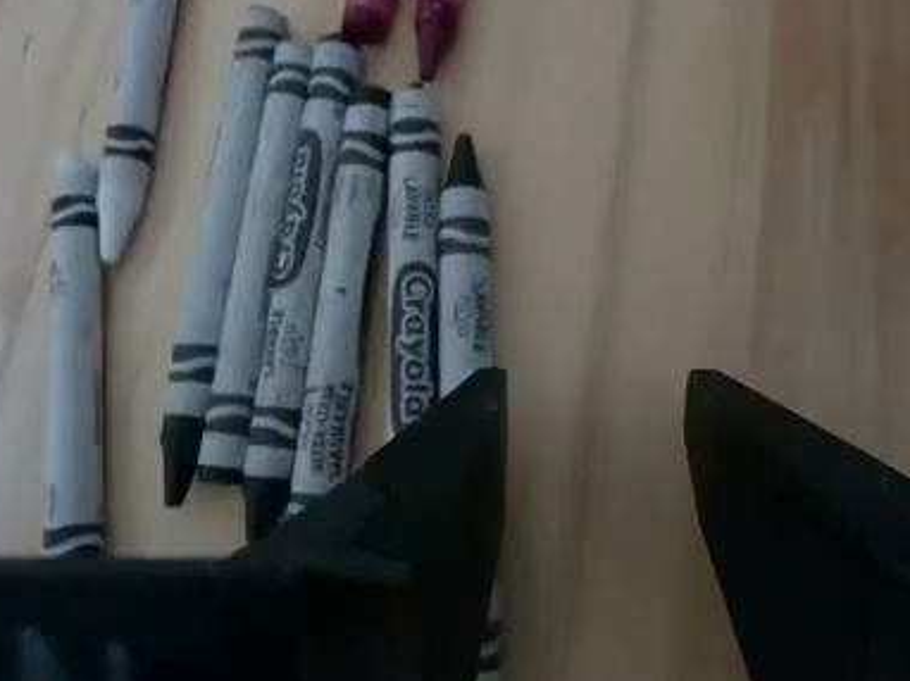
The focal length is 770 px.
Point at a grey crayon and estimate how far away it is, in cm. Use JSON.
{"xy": [263, 25], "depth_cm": 14.4}
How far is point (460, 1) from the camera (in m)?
0.140
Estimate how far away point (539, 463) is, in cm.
11.7
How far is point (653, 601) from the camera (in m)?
0.109
